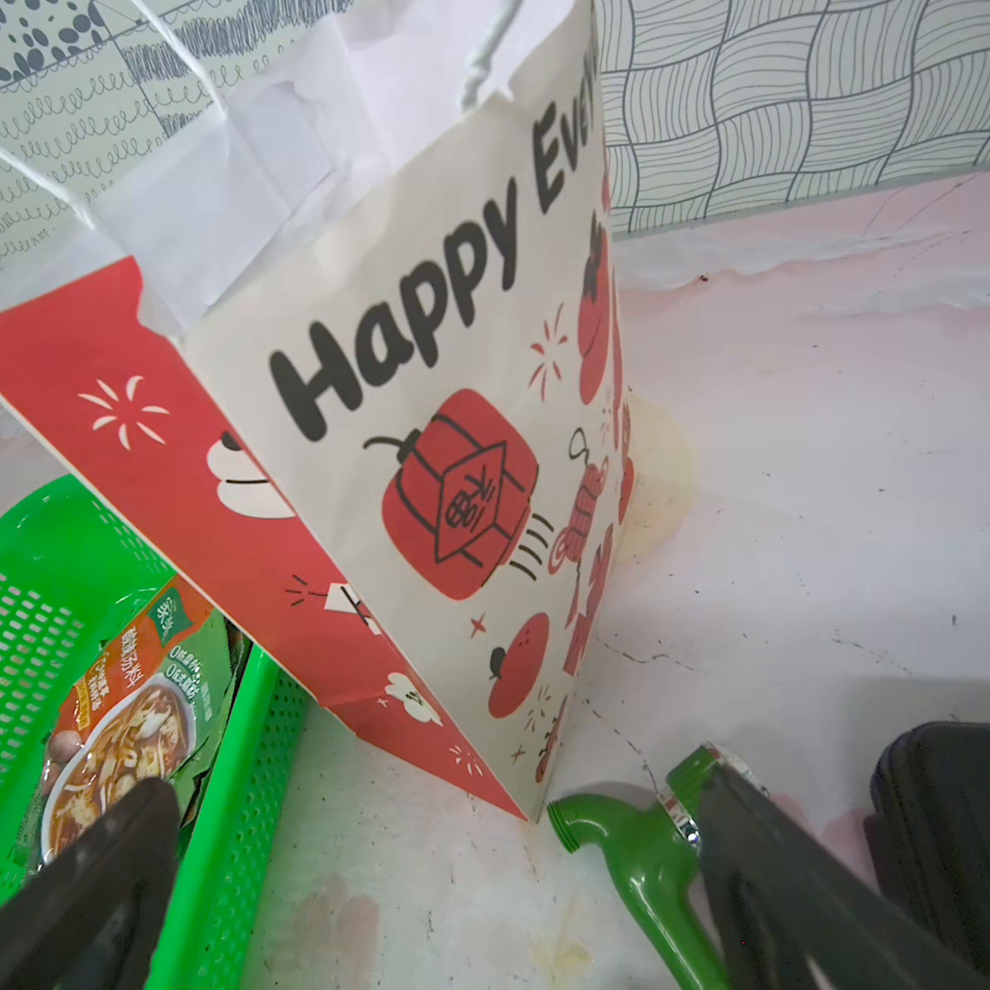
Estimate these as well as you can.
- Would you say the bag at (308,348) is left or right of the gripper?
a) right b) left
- b
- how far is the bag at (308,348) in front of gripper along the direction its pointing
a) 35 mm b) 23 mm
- a
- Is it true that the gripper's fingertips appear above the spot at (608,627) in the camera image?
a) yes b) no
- b
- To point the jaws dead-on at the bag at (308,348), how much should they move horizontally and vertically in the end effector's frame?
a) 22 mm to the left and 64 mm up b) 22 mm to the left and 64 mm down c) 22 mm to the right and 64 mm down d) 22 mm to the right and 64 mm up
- a
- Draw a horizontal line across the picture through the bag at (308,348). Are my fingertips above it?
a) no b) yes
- a
